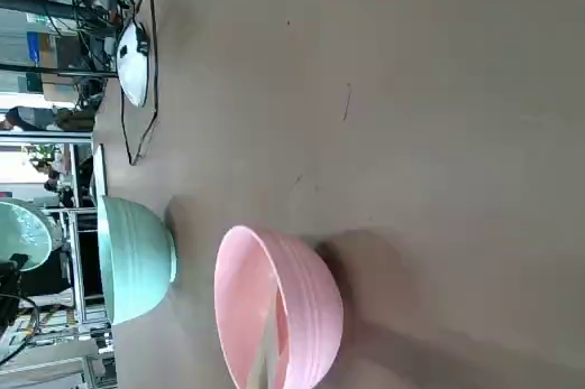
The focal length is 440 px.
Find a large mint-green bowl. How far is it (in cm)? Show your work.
Position in the image: (137, 255)
Endpoints: (134, 203), (141, 314)
Apparent size = sqrt((141 - 134)^2 + (314 - 203)^2) = 111 px
True size ≈ 16.3 cm
Depth = focal length * true size / apparent size = 440 * 16.3 / 111 = 64.6 cm
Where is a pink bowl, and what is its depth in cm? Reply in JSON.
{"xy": [304, 344], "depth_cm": 23.4}
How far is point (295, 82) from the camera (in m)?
0.309
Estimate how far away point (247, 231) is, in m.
0.267
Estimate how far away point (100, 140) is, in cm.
146.8
